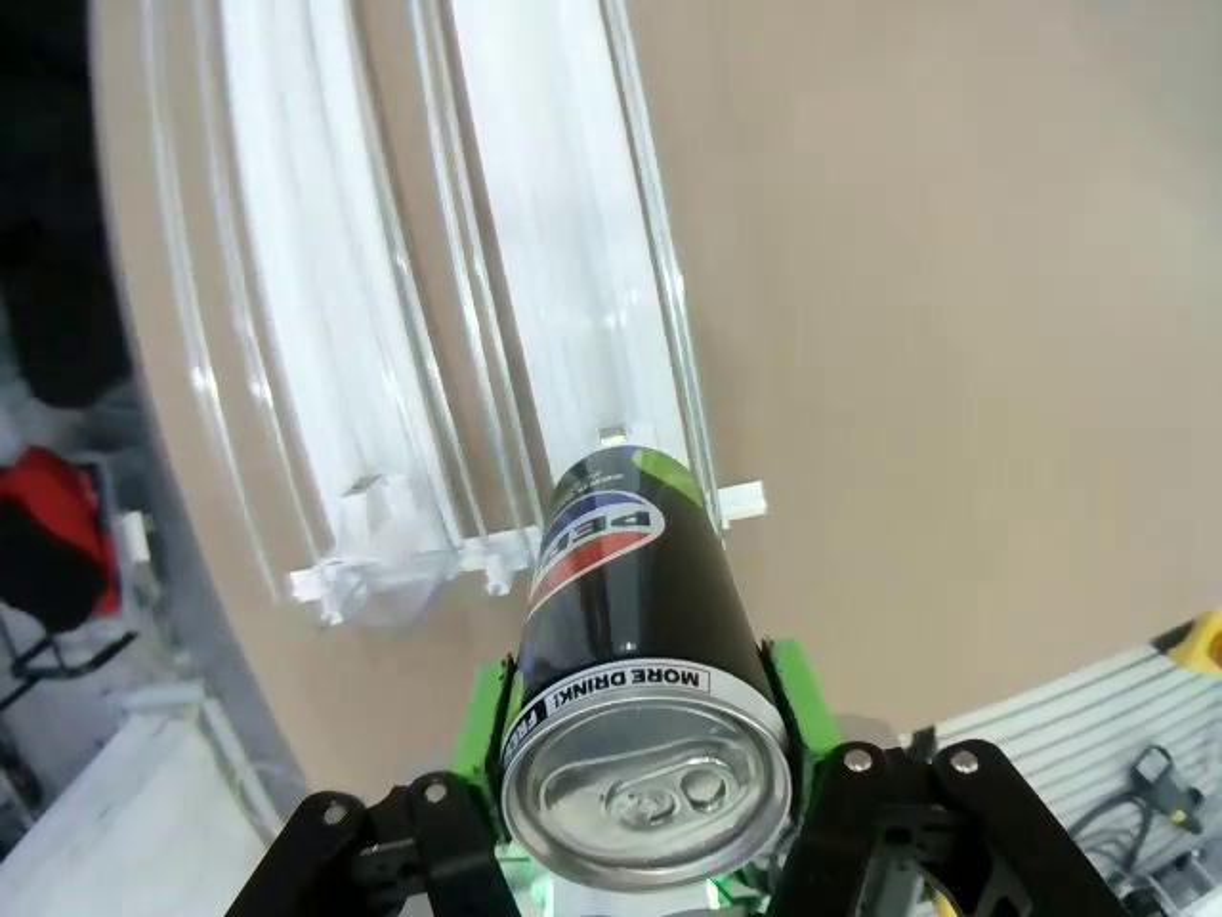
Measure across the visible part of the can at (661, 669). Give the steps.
Actual span ~ 4.6 cm
Opposite edges: (518, 664), (766, 673)
Span in the image = sqrt((766 - 518)**2 + (673 - 664)**2) = 248 px
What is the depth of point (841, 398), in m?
0.325
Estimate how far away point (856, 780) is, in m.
0.093
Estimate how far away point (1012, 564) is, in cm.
35.4
